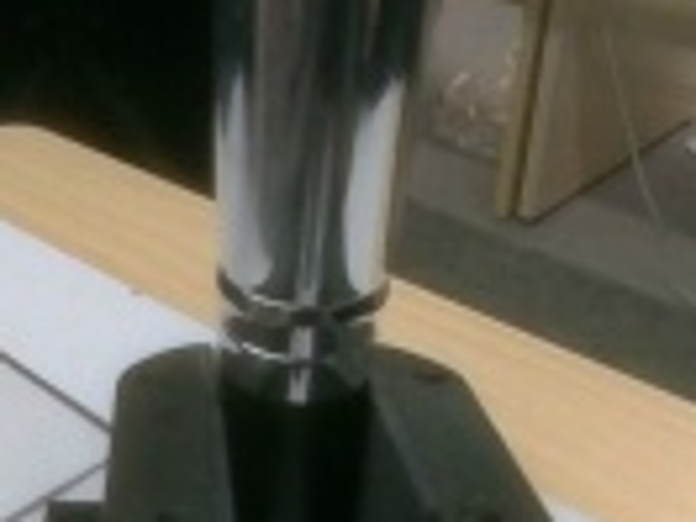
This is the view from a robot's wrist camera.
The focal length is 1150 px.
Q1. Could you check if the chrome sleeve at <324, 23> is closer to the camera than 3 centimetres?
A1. no

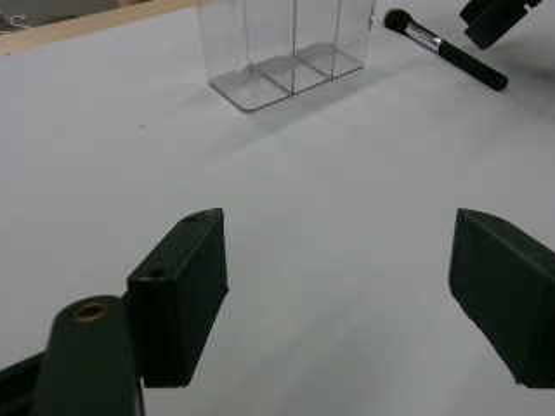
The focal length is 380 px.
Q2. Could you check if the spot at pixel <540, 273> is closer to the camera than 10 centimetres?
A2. yes

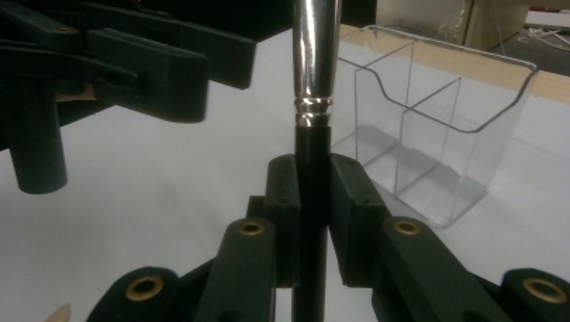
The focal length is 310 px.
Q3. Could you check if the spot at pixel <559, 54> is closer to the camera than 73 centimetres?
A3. no

